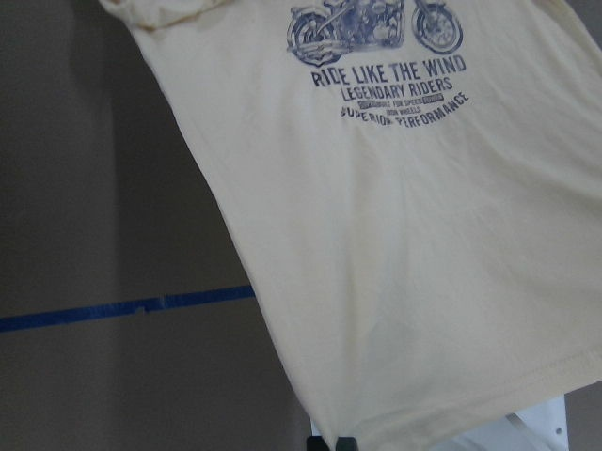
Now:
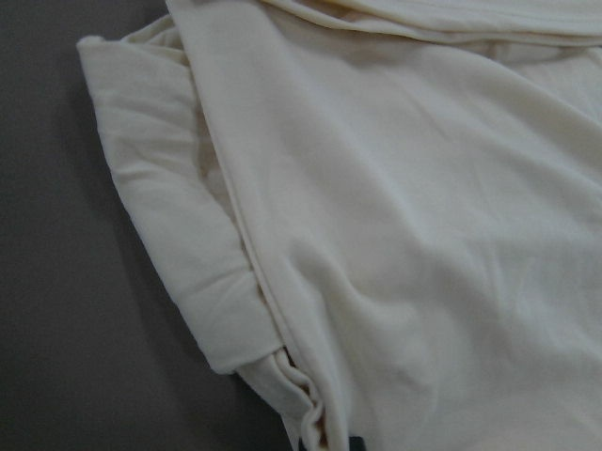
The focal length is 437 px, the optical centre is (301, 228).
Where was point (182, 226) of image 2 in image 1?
out of view
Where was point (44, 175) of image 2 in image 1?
out of view
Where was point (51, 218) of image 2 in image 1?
out of view
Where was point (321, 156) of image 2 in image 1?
out of view
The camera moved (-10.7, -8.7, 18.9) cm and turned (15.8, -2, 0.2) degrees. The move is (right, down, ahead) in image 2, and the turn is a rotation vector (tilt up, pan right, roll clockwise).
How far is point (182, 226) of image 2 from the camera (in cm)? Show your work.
In image 1: out of view, so can't triangulate
Estimated depth ≈ 16.1 cm
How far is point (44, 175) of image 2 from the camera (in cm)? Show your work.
In image 1: out of view, so can't triangulate
Estimated depth ≈ 16.9 cm
